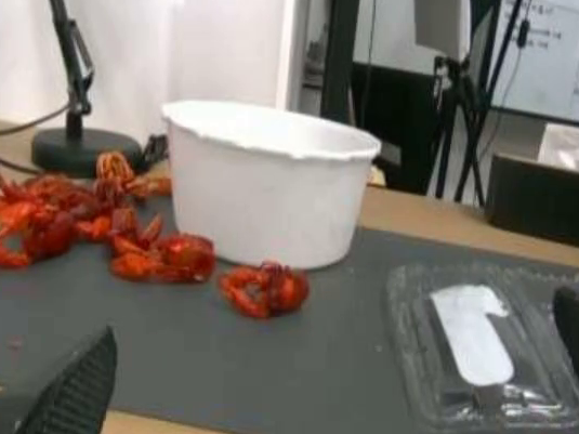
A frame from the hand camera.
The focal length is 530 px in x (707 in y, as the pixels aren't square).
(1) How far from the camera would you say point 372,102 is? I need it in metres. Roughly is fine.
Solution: 2.70 metres
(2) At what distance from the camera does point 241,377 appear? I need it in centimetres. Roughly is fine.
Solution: 33 centimetres
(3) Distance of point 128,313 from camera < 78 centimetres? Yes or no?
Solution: yes
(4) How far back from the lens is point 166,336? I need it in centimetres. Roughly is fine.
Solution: 36 centimetres
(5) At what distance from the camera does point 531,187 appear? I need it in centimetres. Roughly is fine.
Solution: 74 centimetres
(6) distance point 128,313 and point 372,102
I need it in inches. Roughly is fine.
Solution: 95 inches
